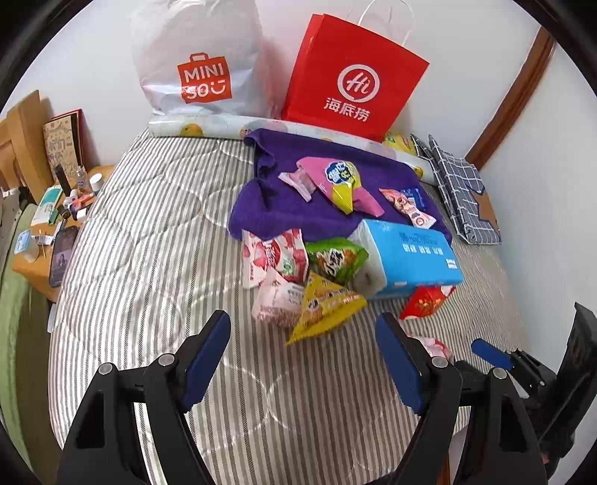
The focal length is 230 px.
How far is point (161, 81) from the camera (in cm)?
25.4
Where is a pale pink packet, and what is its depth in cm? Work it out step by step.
Location: (278, 300)
Opposite edges: (271, 323), (287, 281)
Span in pixels = √((287 − 271)² + (323 − 281)²) = 45 px
Real span ≈ 4.4 cm
Distance from the camera = focal length × real span / span in pixels = 230 × 4.4 / 45 = 22.5 cm
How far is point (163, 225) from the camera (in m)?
0.24
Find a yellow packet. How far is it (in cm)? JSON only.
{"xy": [328, 303], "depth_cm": 18.0}
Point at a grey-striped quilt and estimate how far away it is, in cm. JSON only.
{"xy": [312, 411], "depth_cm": 17.8}
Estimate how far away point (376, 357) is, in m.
0.23
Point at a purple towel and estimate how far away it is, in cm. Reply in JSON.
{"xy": [270, 216], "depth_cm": 24.6}
